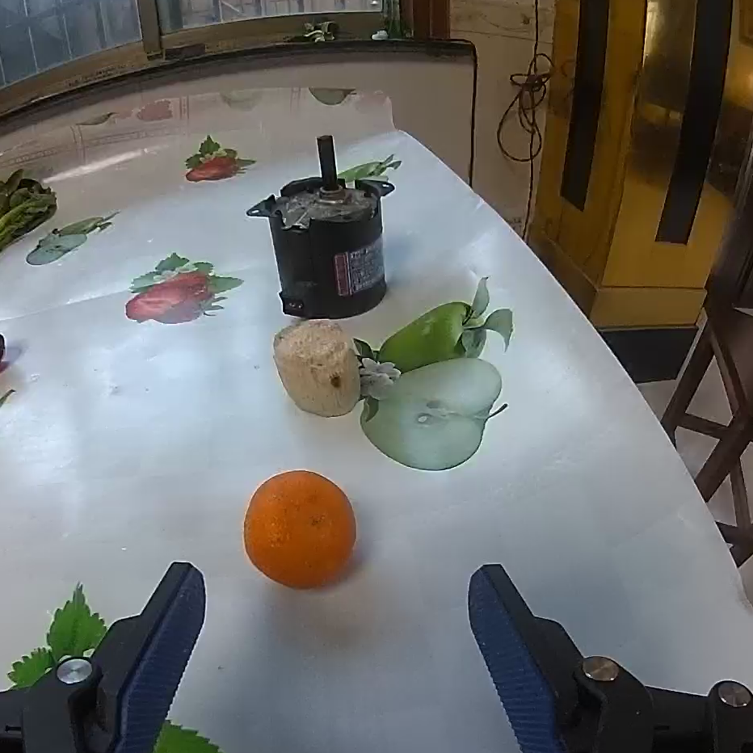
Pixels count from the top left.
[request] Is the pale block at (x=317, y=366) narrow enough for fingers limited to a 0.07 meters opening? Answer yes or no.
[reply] Yes
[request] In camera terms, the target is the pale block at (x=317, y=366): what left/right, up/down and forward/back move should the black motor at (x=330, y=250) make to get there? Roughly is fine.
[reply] Left 0.00 meters, down 0.06 meters, back 0.03 meters
